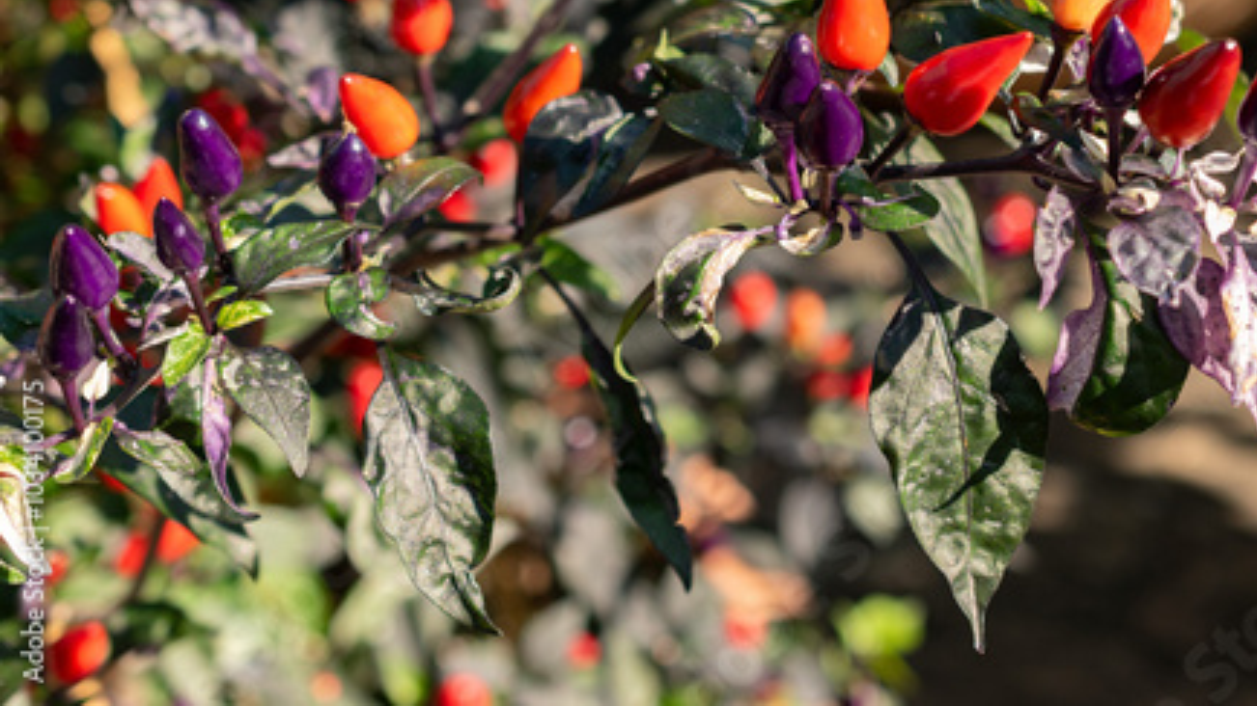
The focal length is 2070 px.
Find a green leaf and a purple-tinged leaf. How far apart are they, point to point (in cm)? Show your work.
Green leaf: pixel (960, 438), depth ≈ 32.2 cm
Purple-tinged leaf: pixel (1055, 241), depth ≈ 32.1 cm
Offset across the image ≈ 3.4 cm
Depth offset = 32.2 − 32.1 = 0.1 cm
Straight-line distance = √(offset across the image² + depth offset²) = √(3.4² + 0.1²) = 3.4 cm
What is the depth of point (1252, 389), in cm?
30.2
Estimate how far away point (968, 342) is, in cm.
33.0
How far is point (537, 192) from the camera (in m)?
0.359
